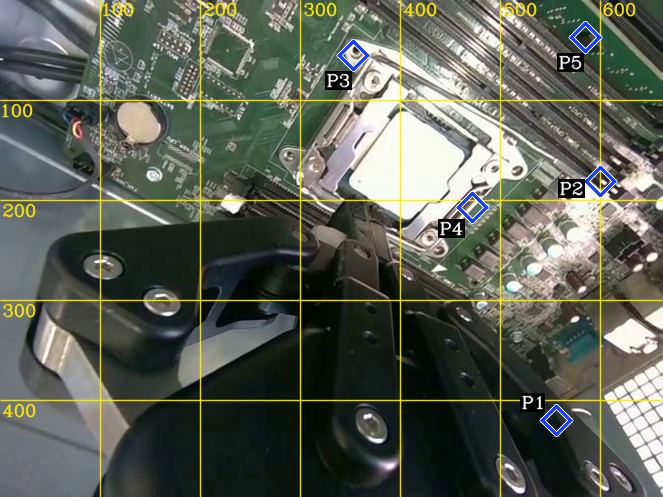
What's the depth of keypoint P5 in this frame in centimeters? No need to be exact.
15 cm
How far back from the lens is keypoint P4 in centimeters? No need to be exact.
20 cm
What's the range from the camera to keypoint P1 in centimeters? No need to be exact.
9 cm
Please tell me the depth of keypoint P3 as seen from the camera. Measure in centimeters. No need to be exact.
17 cm
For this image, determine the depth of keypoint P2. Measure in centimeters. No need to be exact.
19 cm
